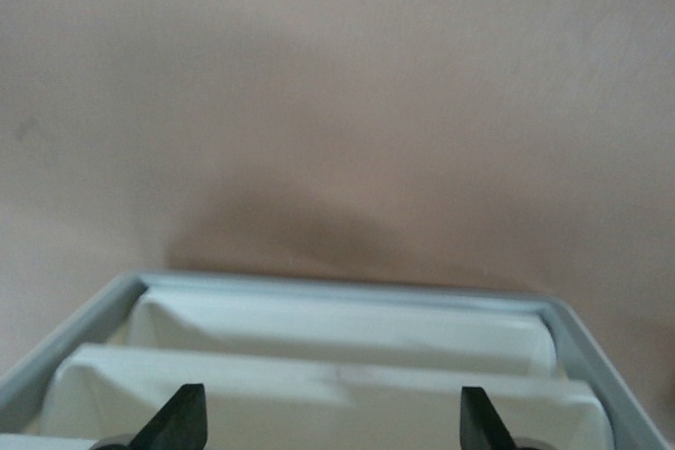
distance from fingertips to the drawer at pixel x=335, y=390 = 3.7 cm
